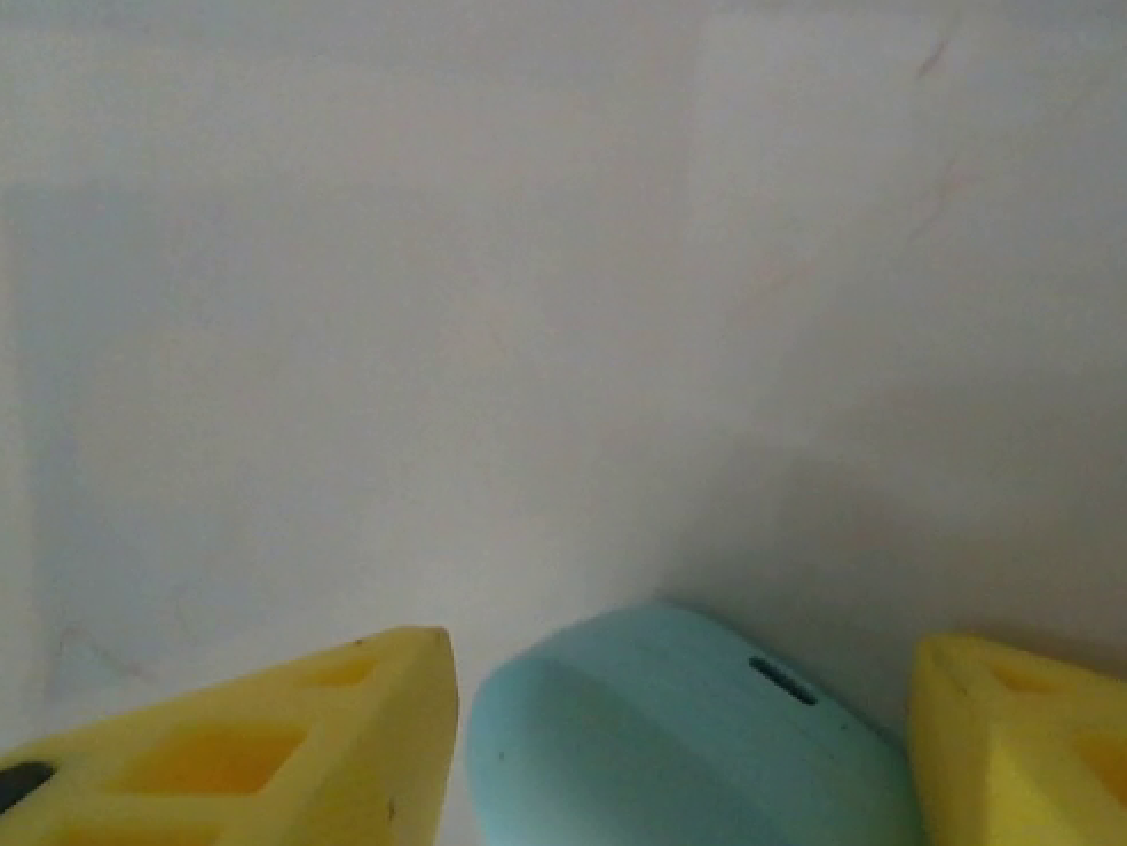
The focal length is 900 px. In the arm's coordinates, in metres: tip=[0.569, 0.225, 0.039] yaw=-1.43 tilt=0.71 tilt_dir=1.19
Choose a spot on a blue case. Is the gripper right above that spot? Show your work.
Blue case: pixel (699, 773)
Going straight down, the gripper lands at: (682, 669)
Gap right in the picture ≈ 0.006 m
Gap up in the picture ≈ -0.007 m
Picture right, in the arm's axes = (cos(yaw), sin(yaw)) = (cos(-1.43), sin(-1.43)) = (0.140, -0.990)
Picture up, in the arm's axes = (-sin(yaw), cos(yaw)) = (0.990, 0.140)
Move = gap right × picture right + gap up × picture up = 0.006 × (0.140, -0.990) + (-0.007) × (0.990, 0.140) = (-0.006, -0.007) m
Goal = tip + move = (0.569, 0.225) + (-0.006, -0.007) = (0.563, 0.218) m
Length of the move = √((-0.006)² + (-0.007)²) = 0.009 m
Lined up (within 0.02 m)? 0.009 < 0.02, so yes
